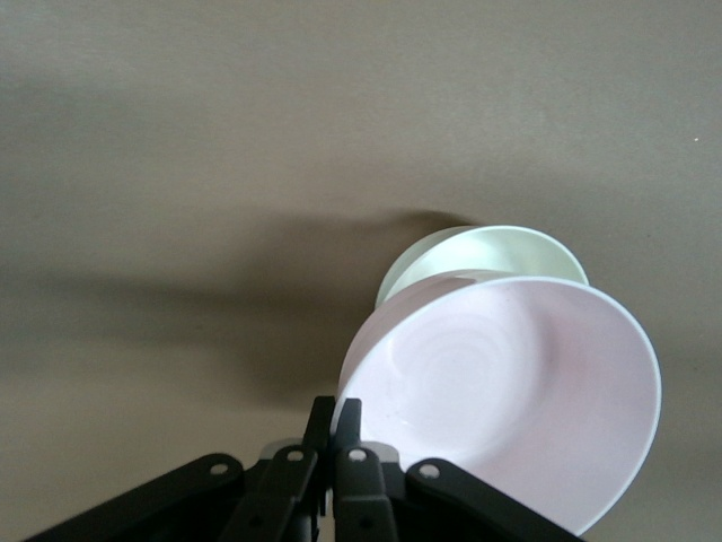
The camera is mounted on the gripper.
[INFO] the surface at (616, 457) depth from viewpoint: 16.0 cm
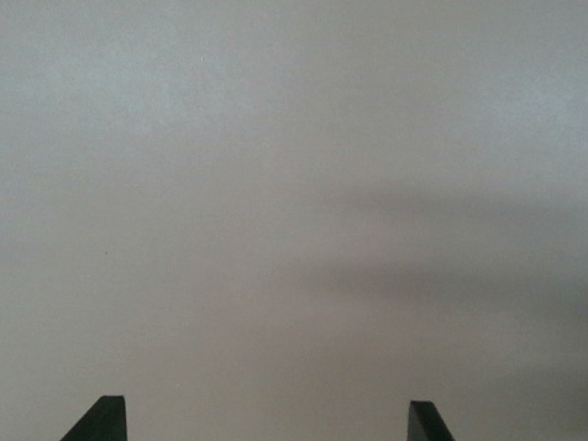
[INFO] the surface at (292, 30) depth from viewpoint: 54.5 cm
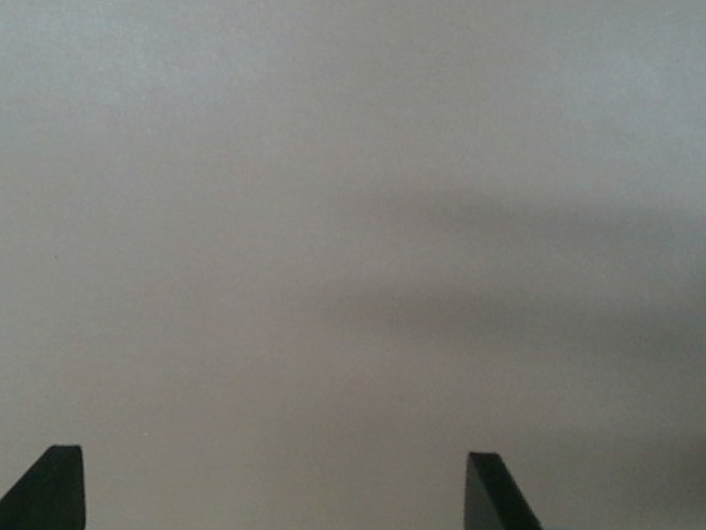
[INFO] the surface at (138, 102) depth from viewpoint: 56.5 cm
